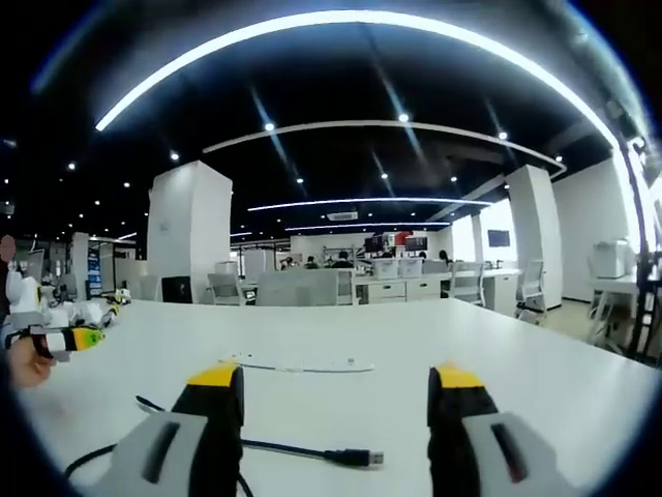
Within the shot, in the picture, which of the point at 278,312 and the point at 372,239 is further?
the point at 372,239

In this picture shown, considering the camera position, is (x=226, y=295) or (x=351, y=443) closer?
(x=351, y=443)

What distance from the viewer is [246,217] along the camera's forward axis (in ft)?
17.04

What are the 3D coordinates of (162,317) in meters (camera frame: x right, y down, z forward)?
(-0.707, 0.221, 0.676)

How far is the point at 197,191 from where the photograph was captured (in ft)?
8.14

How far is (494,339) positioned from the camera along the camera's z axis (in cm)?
36.8

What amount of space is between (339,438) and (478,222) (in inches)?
255.55

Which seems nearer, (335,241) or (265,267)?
(265,267)

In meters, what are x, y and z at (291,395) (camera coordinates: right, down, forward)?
(-0.061, 0.186, 0.265)

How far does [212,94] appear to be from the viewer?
1712mm

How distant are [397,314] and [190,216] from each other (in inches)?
111.67

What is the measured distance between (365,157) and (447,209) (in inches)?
108.79

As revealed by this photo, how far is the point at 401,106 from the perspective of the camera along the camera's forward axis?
2190 millimetres

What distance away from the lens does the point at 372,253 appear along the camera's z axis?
16.513 feet

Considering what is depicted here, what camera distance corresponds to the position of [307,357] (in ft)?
1.31

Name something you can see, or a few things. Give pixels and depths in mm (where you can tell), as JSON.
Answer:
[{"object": "flat white strip", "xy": [300, 364], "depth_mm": 363}, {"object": "black charging cable", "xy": [300, 451]}]

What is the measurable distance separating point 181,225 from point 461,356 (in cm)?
320.0

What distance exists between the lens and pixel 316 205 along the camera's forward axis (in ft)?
16.32
